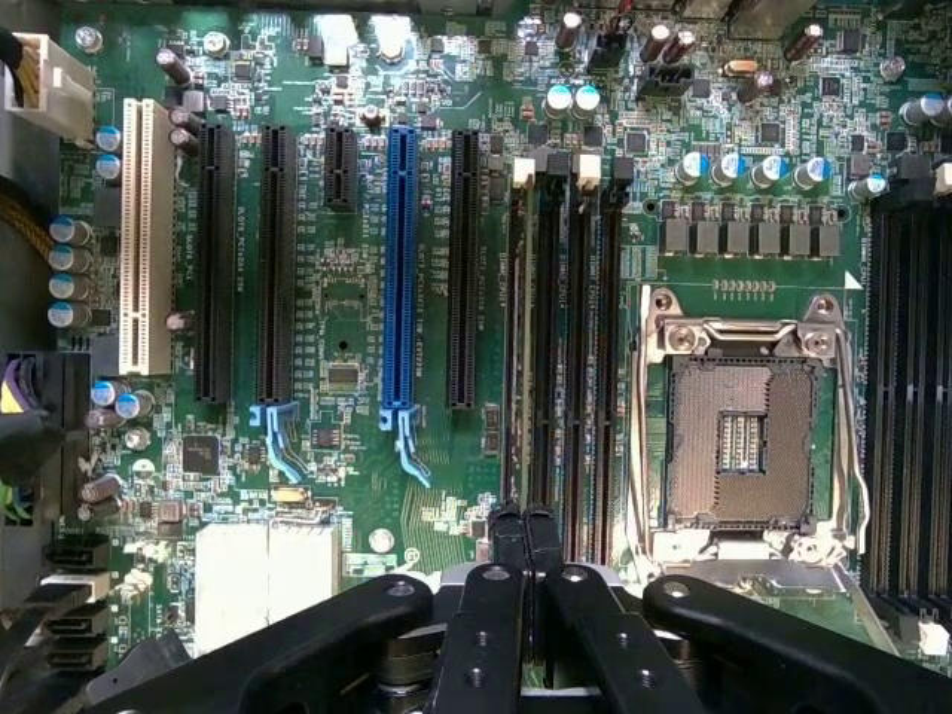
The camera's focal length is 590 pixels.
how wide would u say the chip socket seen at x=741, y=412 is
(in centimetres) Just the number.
4.8
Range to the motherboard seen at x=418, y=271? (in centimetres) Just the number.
19.6
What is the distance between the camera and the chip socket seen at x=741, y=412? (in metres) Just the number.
0.197
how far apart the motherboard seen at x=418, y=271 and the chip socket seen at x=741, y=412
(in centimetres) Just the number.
11.9
